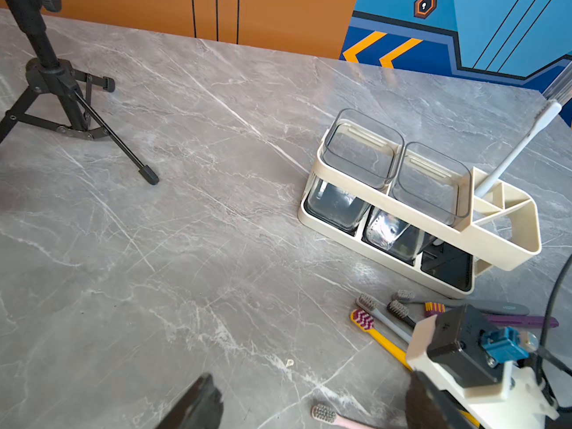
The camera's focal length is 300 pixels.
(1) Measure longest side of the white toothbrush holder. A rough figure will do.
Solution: 22cm or so.
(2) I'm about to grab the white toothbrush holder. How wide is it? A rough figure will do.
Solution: Somewhere near 14cm.
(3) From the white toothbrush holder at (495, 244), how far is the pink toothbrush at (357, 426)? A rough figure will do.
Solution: That's roughly 20cm.
